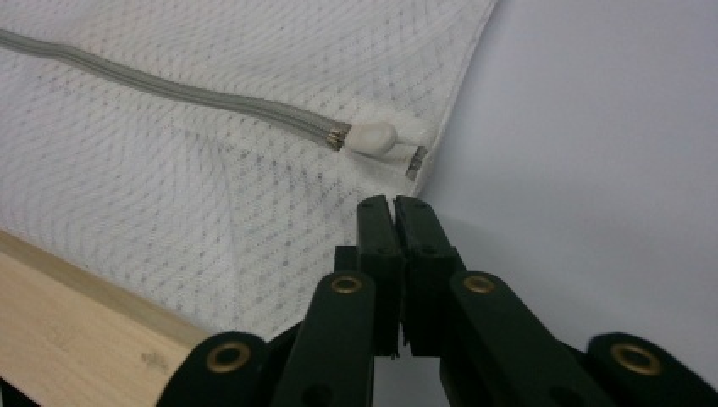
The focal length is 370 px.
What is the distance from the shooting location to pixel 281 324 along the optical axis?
0.111m

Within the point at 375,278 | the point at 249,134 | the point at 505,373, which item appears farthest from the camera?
the point at 249,134

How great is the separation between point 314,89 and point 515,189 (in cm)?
9.0

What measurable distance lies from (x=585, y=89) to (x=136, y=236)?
0.188m

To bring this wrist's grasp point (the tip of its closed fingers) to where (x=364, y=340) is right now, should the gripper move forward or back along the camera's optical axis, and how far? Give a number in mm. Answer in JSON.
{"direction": "back", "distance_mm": 55}

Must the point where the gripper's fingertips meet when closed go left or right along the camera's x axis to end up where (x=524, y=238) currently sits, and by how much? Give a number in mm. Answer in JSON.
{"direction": "right", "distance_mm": 52}

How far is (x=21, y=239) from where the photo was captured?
6.43 inches

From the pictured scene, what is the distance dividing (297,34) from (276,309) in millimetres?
128

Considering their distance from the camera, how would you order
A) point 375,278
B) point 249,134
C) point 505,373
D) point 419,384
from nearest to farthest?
1. point 505,373
2. point 375,278
3. point 419,384
4. point 249,134

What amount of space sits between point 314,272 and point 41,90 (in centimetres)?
17.6

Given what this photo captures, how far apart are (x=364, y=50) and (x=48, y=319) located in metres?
0.172

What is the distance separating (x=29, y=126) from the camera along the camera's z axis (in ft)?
0.579

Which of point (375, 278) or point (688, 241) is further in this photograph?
point (688, 241)

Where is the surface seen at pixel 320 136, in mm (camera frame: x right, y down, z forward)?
(-14, -26, 142)

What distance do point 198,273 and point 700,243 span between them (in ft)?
0.562

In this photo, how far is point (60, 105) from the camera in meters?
0.179

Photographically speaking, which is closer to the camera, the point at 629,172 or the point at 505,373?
the point at 505,373

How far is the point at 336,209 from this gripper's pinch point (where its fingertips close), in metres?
0.026

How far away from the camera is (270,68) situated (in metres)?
0.165

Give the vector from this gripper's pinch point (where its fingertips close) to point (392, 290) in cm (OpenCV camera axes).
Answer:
(-0.2, 1.2, -3.5)

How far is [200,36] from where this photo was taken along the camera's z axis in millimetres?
180

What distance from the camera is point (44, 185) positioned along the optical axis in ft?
0.534

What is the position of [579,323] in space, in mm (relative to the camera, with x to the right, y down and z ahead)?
(74, 40, 122)

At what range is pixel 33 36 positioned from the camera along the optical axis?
197 mm

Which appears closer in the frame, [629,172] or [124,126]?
[629,172]

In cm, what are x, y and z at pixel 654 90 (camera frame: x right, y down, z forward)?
(11.8, -4.5, 14.6)

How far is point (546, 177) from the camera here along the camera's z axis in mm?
140
